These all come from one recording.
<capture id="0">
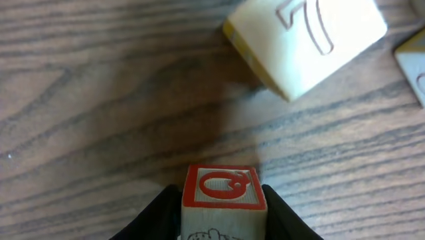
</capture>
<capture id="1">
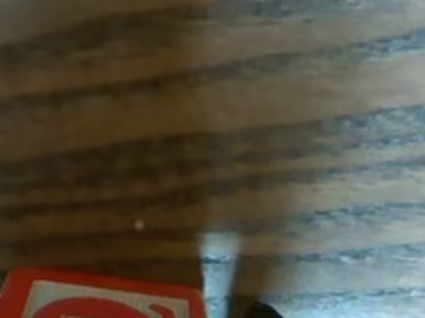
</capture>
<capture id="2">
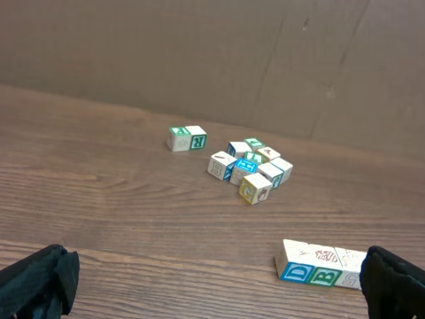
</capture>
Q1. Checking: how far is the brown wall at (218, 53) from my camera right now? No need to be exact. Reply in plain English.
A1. The depth of the brown wall at (218, 53) is 22 in.

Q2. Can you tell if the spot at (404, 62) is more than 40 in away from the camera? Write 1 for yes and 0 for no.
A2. 0

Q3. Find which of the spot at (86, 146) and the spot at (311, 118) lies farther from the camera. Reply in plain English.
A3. As for the spot at (86, 146) and the spot at (311, 118), the farther away is the spot at (311, 118).

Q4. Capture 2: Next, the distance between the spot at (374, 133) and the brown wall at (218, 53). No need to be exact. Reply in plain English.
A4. Measured in 3D, the distance from the spot at (374, 133) to the brown wall at (218, 53) is 16 in.

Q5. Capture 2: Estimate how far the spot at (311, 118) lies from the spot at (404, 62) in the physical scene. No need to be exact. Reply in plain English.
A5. From the spot at (404, 62) to the spot at (311, 118) it is 8 in.

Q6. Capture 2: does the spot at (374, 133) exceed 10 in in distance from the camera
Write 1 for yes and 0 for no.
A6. 1

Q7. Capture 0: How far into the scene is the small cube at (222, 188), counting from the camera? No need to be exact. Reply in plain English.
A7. The small cube at (222, 188) appears at a camera distance of 3 in.

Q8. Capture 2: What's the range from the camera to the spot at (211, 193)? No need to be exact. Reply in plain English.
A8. The distance between the lens and the spot at (211, 193) is 16 in.

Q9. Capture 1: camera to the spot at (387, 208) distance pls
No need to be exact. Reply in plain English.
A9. The depth of the spot at (387, 208) is 4 in.

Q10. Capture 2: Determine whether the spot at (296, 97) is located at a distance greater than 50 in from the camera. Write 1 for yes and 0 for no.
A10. 0

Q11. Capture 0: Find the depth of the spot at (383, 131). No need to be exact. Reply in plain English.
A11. The image puts the spot at (383, 131) at a depth of 4 in.

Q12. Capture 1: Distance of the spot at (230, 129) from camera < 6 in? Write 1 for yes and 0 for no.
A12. 1

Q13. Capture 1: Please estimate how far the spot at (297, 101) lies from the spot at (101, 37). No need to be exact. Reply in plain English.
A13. In the real scene, the spot at (297, 101) and the spot at (101, 37) are separated by 1 in, point to point.

